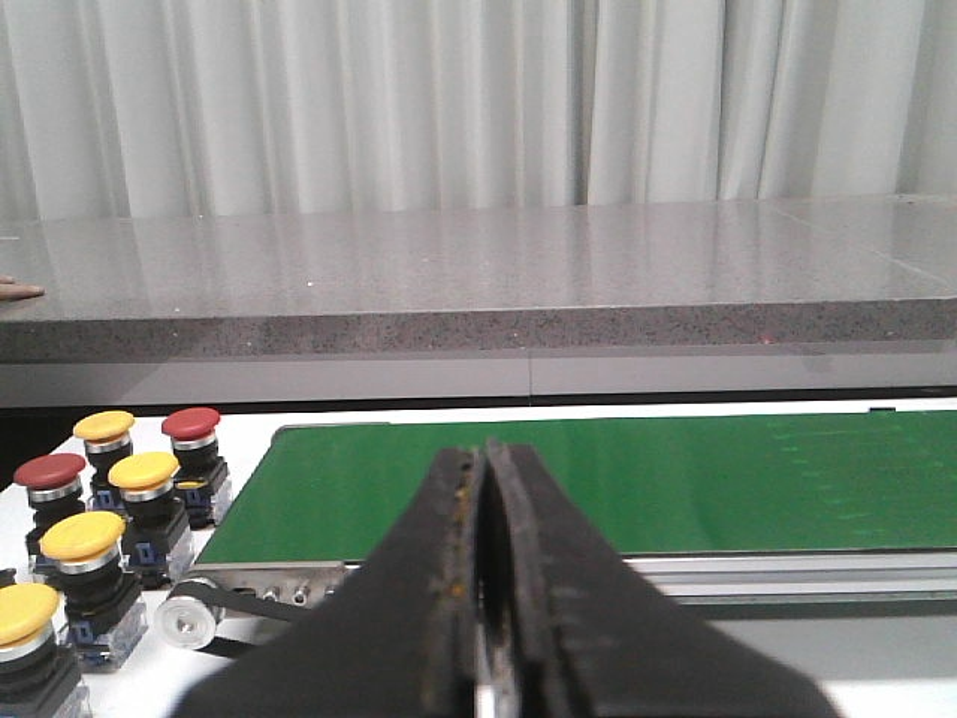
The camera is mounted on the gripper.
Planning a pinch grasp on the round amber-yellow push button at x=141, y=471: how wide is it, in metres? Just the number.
0.036
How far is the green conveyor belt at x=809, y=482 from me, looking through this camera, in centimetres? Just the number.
39.7
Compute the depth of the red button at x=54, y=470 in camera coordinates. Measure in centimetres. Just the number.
43.4
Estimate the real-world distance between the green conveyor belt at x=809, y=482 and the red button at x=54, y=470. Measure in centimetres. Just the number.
42.9
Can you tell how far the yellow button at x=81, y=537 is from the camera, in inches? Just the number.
14.5
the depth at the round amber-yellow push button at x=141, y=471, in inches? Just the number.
17.0
